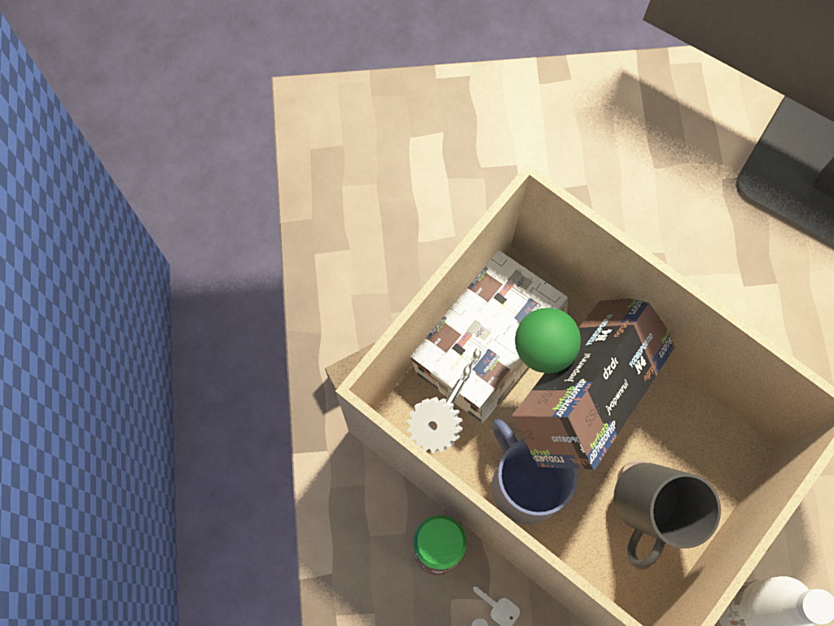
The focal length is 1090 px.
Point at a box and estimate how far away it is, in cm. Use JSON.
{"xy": [595, 385], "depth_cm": 107.2}
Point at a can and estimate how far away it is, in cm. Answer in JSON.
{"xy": [439, 544], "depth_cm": 107.8}
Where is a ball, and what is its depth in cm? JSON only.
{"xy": [547, 340], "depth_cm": 107.7}
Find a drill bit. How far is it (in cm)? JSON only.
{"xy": [463, 376], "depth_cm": 117.2}
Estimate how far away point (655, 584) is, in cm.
119.5
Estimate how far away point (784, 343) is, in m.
1.27
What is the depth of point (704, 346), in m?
1.14
